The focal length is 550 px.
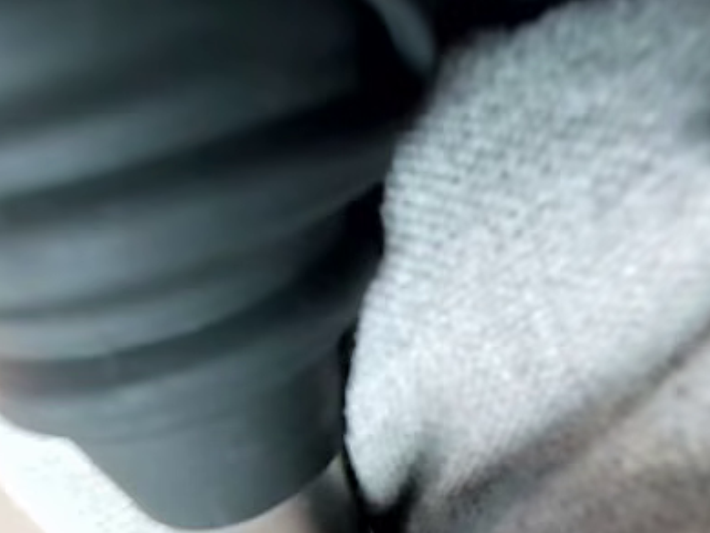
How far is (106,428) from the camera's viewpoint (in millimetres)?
66

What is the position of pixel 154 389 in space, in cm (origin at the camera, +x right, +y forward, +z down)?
(-2.2, 6.3, 1.4)

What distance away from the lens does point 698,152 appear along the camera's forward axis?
0.064 meters

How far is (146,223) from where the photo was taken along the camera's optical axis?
0.179 feet

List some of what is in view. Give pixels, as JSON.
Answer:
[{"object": "cloth", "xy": [681, 302]}]

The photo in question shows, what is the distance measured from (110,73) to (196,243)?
0.015 meters

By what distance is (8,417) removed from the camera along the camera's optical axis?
0.226ft

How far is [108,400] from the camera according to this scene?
0.063 m

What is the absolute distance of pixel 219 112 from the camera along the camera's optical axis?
0.179 feet

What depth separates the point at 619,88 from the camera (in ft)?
0.224

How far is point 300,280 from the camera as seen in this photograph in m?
0.065

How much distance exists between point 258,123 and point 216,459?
0.042 m

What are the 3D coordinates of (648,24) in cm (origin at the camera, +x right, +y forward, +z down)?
(3.6, 6.7, -2.9)

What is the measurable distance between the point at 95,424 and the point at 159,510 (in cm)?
1.8
